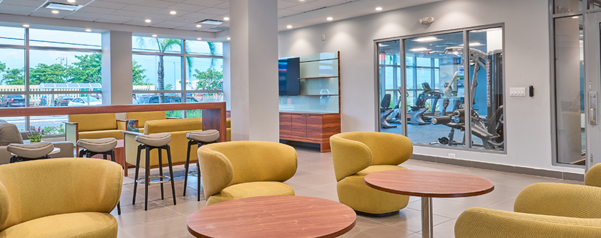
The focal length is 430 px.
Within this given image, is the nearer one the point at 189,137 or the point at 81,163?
the point at 81,163

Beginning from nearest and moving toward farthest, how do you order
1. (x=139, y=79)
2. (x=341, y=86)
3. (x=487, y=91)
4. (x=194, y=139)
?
(x=194, y=139) < (x=487, y=91) < (x=341, y=86) < (x=139, y=79)

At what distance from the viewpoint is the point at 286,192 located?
341 centimetres

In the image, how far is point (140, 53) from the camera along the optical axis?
11059 millimetres

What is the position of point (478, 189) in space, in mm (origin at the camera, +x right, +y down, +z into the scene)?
(1157, 457, 2797)

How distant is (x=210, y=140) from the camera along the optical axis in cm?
499

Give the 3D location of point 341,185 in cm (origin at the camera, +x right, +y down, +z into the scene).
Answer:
(40, 65, 413)

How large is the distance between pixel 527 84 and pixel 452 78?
1.26 meters

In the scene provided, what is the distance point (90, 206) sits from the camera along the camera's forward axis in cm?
276

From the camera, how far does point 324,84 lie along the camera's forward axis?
9.25 m

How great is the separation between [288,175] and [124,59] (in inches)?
314

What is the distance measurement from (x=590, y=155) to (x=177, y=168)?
5741 mm

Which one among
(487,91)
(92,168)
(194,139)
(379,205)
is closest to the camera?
(92,168)

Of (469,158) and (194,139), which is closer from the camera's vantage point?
(194,139)

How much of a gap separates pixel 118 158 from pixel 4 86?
4559 mm

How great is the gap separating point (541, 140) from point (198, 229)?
220 inches

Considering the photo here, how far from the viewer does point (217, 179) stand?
3202 mm

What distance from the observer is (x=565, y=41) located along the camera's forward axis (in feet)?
19.0

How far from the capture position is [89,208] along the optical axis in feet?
9.06

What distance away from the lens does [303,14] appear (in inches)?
345

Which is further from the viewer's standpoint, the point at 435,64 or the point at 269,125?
the point at 435,64

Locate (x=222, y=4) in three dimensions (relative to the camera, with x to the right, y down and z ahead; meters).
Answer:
(-1.42, -2.09, 7.86)

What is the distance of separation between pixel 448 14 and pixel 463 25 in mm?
323
